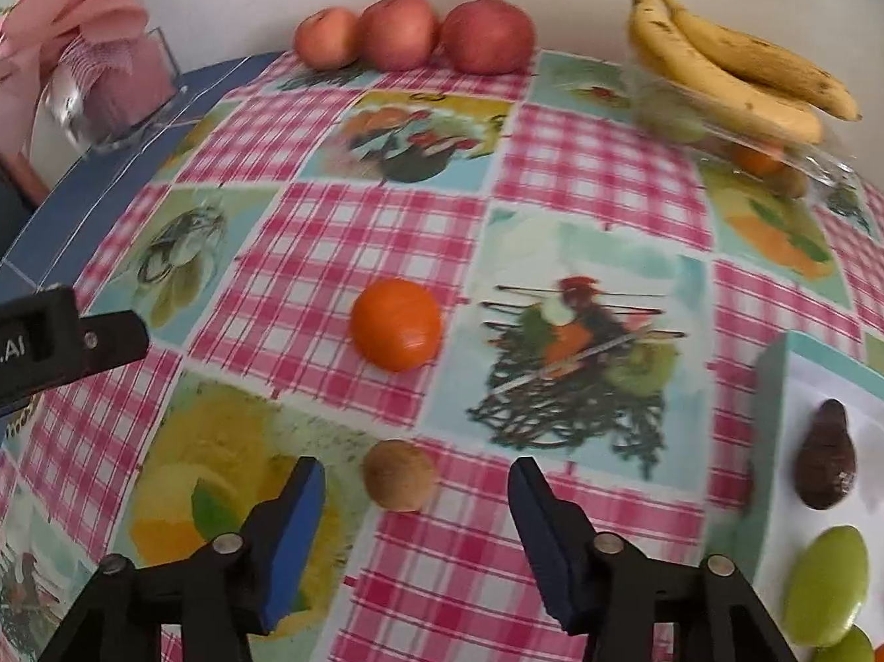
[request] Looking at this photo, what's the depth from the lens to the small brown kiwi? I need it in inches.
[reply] 4.9in
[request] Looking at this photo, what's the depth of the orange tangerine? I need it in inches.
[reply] 5.6in
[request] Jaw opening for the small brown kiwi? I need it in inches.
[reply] 1.0in
